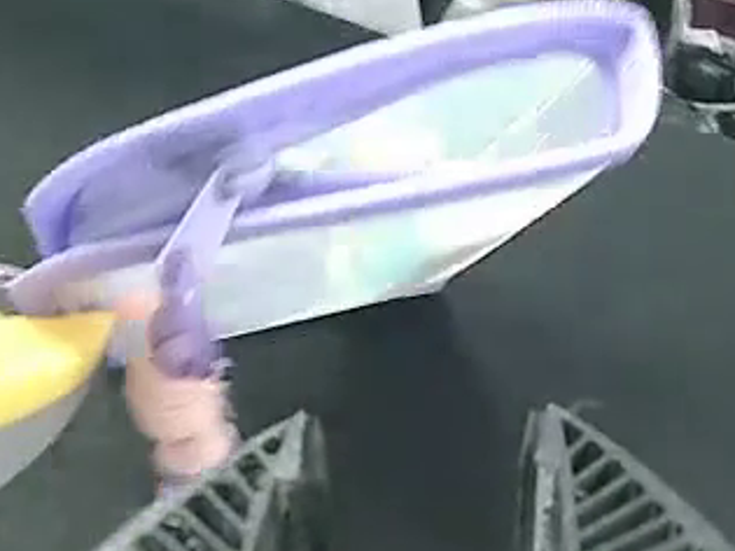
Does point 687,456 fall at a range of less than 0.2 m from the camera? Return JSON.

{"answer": false}

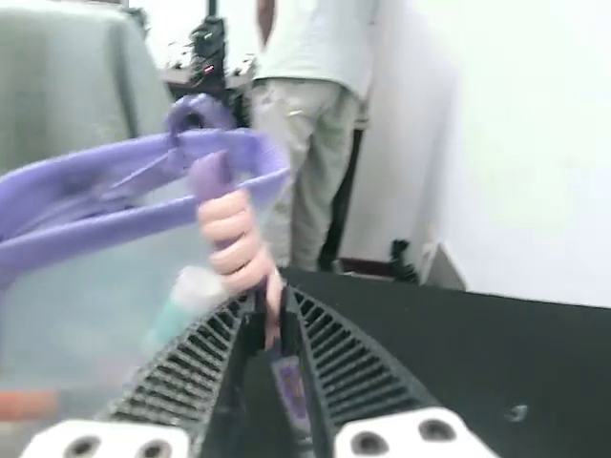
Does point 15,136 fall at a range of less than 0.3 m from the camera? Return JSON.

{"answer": false}

